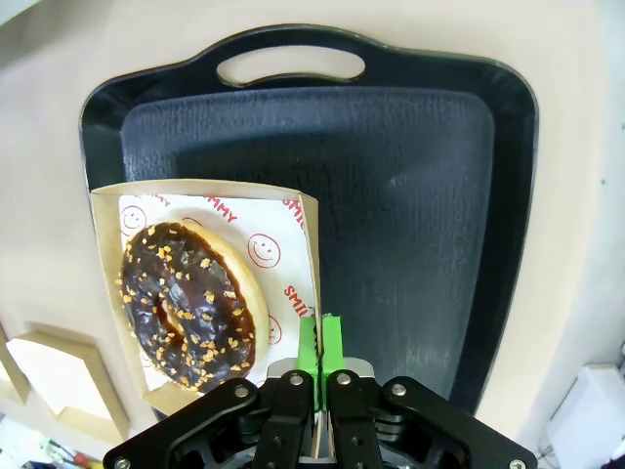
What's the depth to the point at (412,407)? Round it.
Approximately 3 in.
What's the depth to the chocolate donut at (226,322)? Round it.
Approximately 6 in.
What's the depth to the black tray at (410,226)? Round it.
Approximately 9 in.
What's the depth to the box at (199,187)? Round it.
Approximately 6 in.
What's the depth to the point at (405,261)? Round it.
Approximately 9 in.
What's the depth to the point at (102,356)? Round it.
Approximately 12 in.
